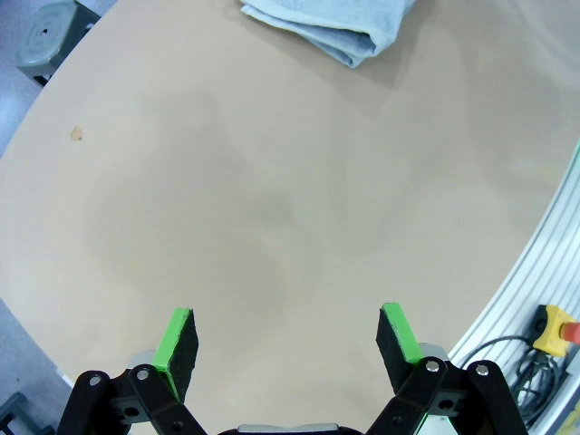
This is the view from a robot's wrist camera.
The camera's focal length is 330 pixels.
how far is the spot at (537, 188) from the spot at (111, 39) in real life
A. 0.56 m
B. 0.36 m
C. 0.23 m
A
Find which of the spot at (111, 404) and the spot at (539, 323) lies farther from the camera.
A. the spot at (539, 323)
B. the spot at (111, 404)
A
For this image, determine the depth of the spot at (111, 39).
A. 0.32 m
B. 0.65 m
A
Depth reading at the spot at (537, 188)?
A. 0.07 m
B. 0.33 m
C. 0.16 m
D. 0.04 m
B
distance from the spot at (291, 153) to the spot at (435, 208)?
A. 0.29 m
B. 0.16 m
B
What's the camera's distance to the spot at (291, 153)?
A. 0.17 m
B. 0.32 m
B
Has the spot at (435, 208) got more than 0.49 m of space between it and the camera?
A. Yes
B. No
B
